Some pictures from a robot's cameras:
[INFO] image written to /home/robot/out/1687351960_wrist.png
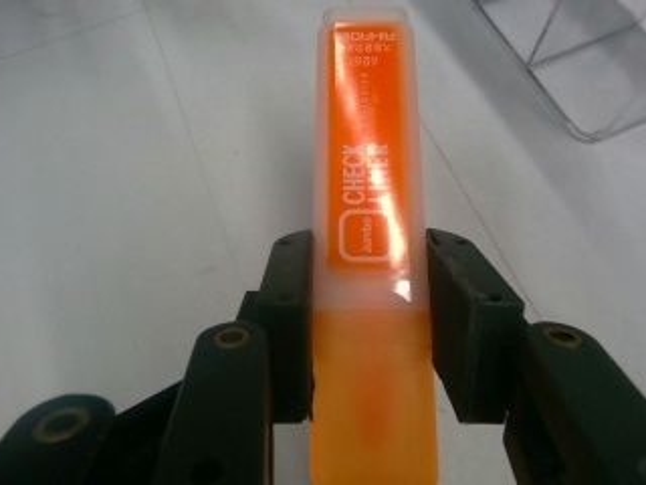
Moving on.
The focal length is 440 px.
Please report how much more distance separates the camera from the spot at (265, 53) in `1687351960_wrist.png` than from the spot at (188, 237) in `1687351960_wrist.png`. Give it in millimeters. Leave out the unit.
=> 29
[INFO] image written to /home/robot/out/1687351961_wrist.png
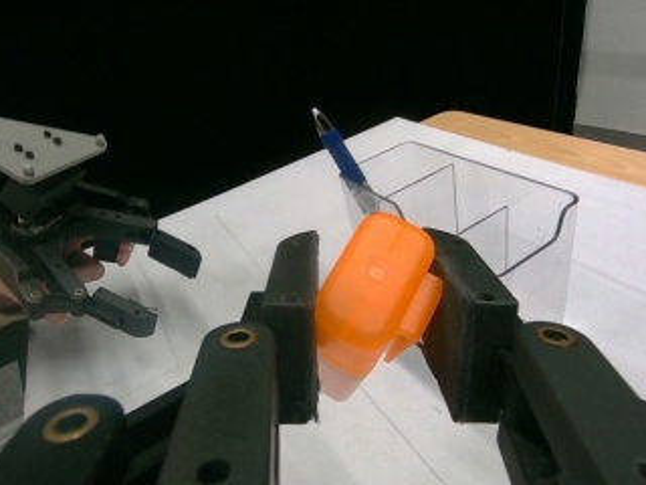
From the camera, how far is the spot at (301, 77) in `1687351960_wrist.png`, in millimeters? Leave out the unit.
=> 193
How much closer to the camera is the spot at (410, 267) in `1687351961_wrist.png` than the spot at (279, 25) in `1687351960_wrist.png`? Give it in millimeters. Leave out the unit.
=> 121
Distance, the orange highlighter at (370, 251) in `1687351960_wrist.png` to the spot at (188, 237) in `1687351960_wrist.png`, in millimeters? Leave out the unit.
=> 109
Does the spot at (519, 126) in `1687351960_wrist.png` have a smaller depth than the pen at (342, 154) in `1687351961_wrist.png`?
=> yep
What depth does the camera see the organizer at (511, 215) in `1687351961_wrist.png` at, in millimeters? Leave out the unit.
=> 246
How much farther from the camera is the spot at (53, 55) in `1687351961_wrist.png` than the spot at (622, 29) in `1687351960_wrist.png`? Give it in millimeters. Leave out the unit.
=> 508
